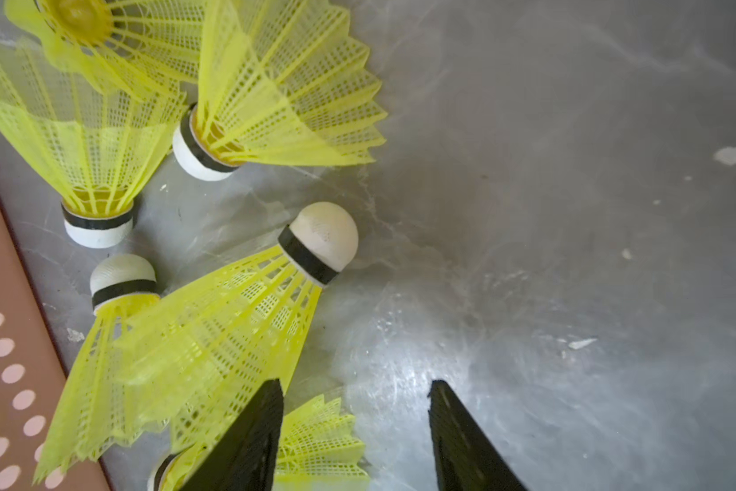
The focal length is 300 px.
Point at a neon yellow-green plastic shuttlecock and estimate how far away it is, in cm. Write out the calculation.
Position in the image: (219, 338)
Opposite edges: (208, 274), (289, 380)
Span in the image = sqrt((289 - 208)^2 + (380 - 274)^2) = 133 px
Actual span: about 4.9 cm
Distance = focal length * actual span / span in the image = 300 * 4.9 / 133 = 11.1 cm
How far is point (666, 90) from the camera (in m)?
0.091
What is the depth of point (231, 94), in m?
0.083
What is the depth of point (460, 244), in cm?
11.3
